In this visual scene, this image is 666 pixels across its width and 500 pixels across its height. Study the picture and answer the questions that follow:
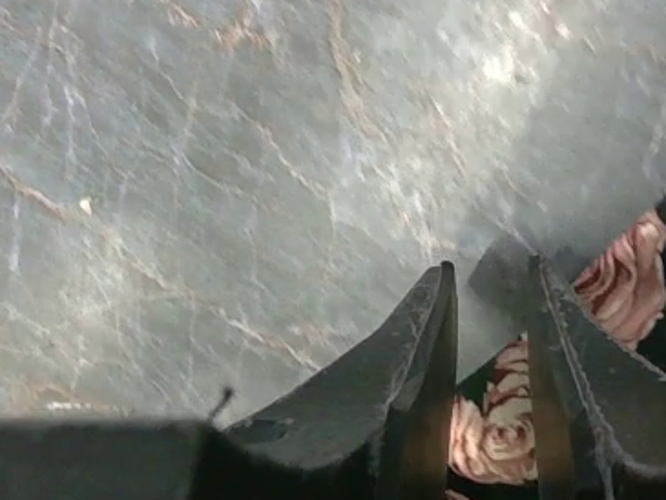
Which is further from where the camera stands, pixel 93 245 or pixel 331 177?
pixel 93 245

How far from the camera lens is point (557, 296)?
0.390 feet

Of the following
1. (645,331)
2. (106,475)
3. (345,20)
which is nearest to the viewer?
(106,475)

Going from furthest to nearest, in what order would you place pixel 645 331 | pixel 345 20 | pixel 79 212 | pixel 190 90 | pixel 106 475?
pixel 79 212, pixel 190 90, pixel 345 20, pixel 645 331, pixel 106 475

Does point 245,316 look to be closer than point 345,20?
No

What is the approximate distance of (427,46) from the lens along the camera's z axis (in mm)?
150

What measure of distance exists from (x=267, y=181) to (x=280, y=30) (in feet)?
0.110

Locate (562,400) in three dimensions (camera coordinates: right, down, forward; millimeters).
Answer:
(25, 16, 84)

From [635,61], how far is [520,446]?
7.5 cm

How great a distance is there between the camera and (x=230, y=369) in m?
0.203

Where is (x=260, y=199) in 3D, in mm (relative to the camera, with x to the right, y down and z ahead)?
(-15, -11, 183)

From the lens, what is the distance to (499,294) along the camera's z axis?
156 mm

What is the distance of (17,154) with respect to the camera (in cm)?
22.5

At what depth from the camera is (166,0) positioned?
0.183 m

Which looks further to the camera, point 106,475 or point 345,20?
point 345,20

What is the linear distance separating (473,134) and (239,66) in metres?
0.057

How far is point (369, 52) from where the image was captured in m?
0.157

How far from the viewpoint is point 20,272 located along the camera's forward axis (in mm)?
238

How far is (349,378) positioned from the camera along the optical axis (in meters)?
0.094

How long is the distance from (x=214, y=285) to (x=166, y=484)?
16.4 centimetres

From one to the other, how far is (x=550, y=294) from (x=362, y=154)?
59 millimetres

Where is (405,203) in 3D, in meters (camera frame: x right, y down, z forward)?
(0.015, -0.010, 0.162)

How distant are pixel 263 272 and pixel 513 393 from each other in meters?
0.067
